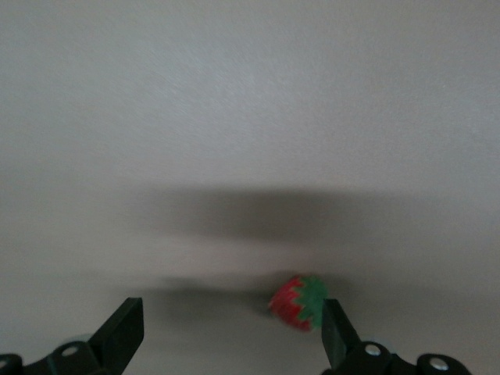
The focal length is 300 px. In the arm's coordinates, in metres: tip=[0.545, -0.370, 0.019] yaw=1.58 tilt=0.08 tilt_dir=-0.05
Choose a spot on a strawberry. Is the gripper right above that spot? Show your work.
Strawberry: at (295, 304)
Spot straight below the gripper: (236, 284)
Offset right in the image ~ 0.035 m
Offset up in the image ~ -0.006 m
Image right, in the arm's axes = (cos(yaw), sin(yaw)) = (cos(1.58), sin(1.58)) = (-0.009, 1.000)
Image up, in the arm's axes = (-sin(yaw), cos(yaw)) = (-1.000, -0.009)
Move = offset right * image right + offset up * image up = 0.035 * (-0.009, 1.000) + (-0.006) * (-1.000, -0.009) = (0.006, 0.035) m
Goal = tip + move = (0.545, -0.370) + (0.006, 0.035) = (0.551, -0.335) m
Length of the move = sqrt(0.006**2 + 0.035**2) = 0.036 m
Lined up (within 0.02 m)? 0.036 >= 0.02, so no
